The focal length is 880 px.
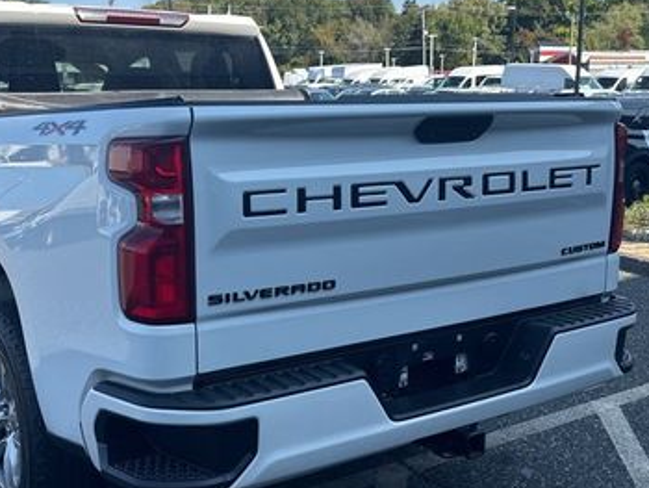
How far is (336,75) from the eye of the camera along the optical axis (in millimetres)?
67502

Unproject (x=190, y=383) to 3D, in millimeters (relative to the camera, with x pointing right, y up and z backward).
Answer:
(-371, -384, -2419)

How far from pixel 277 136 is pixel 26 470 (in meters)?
1.47

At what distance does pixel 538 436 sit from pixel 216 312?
8.10 ft

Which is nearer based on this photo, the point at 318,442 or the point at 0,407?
the point at 318,442

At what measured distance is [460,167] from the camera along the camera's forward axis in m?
2.94

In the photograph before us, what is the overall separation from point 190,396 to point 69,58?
8.41ft

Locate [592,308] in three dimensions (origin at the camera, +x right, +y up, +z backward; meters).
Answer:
(1.02, -0.25, -3.48)

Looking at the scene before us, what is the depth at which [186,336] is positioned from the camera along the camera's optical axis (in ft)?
7.77

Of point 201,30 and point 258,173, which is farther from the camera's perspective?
point 201,30

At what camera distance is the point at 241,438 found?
2.43 metres

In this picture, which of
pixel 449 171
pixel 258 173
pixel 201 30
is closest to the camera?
pixel 258 173

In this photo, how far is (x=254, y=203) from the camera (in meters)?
2.43

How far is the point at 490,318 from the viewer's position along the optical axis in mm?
3142

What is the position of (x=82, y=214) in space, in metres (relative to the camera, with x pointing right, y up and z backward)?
(-0.69, 0.09, -2.48)

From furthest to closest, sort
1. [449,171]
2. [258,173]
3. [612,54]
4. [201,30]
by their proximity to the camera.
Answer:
[612,54] > [201,30] > [449,171] > [258,173]

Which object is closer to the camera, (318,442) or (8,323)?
(318,442)

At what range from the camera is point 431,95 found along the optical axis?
313 centimetres

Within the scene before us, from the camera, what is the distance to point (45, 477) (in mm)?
2941

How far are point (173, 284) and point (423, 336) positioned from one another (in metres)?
0.96

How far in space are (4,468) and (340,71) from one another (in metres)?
66.2

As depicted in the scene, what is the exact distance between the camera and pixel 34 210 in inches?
107

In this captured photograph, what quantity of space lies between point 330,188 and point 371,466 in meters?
1.82
